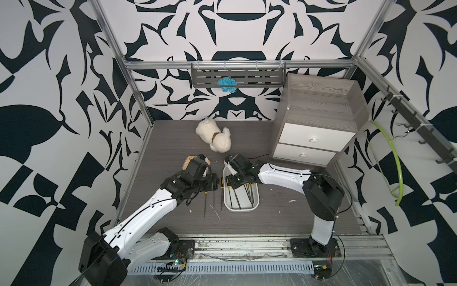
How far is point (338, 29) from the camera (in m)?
0.839
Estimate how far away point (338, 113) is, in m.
0.831
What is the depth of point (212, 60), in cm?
93.8
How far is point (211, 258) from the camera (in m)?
0.732
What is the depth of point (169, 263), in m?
0.717
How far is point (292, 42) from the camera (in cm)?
87.6
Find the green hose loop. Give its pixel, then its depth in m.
(402, 179), 0.650 m
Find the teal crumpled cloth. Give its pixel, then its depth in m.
(228, 81), 0.920 m
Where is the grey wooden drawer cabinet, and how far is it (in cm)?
(316, 116), 81.1 cm
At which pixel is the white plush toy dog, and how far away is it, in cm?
(220, 141), 101.7 cm
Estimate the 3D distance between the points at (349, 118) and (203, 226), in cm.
82.0
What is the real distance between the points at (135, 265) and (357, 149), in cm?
107.1
